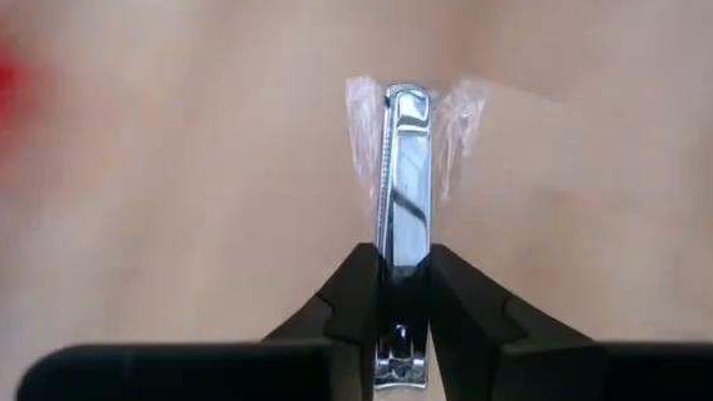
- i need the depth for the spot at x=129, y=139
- 20.7 centimeters
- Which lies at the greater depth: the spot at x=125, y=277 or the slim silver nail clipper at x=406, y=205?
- the spot at x=125, y=277
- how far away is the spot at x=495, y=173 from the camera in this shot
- 16.0 centimeters
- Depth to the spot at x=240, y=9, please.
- 19.5 centimeters
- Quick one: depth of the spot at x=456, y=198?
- 16.4 centimeters
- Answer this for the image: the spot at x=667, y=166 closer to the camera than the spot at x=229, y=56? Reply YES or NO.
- YES
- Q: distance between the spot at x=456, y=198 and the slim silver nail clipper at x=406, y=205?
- 7.2 centimeters
